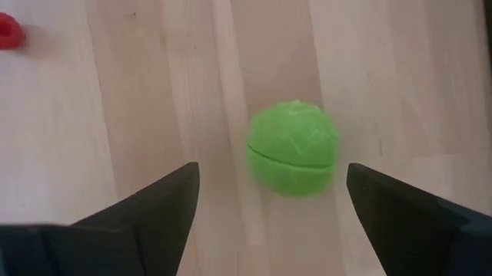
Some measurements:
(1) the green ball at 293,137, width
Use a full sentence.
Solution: A gripper closing on the green ball at 293,137 needs an opening of about 4.6 cm.
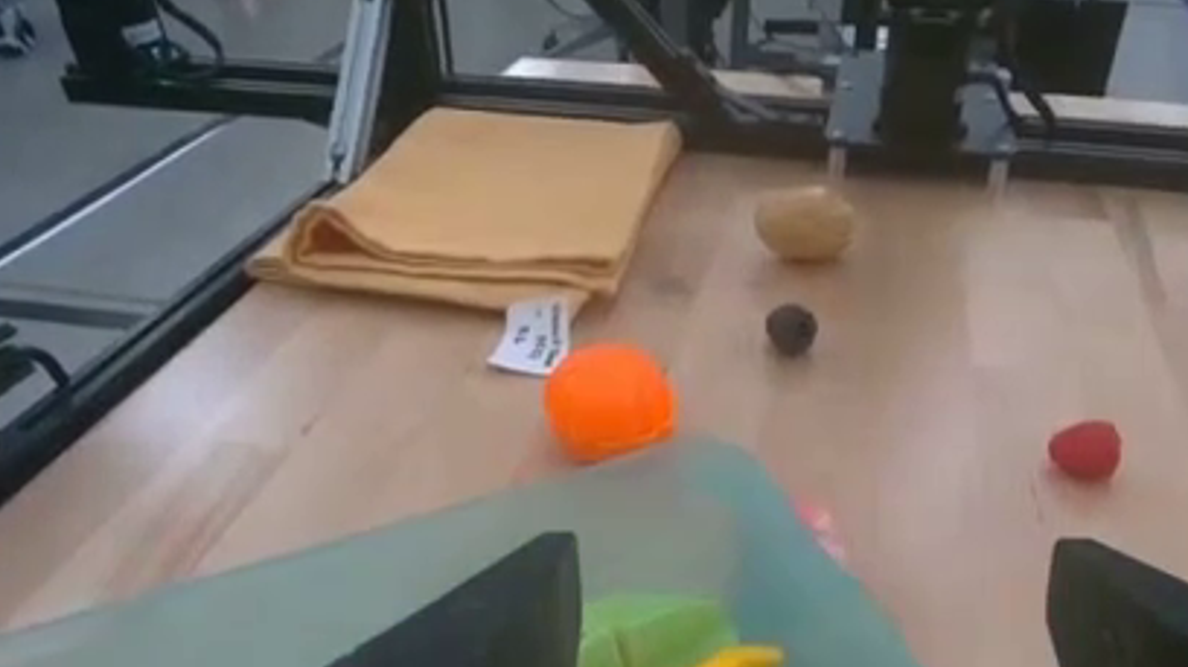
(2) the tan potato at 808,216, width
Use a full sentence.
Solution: A gripper closing on the tan potato at 808,216 needs an opening of about 5.2 cm.
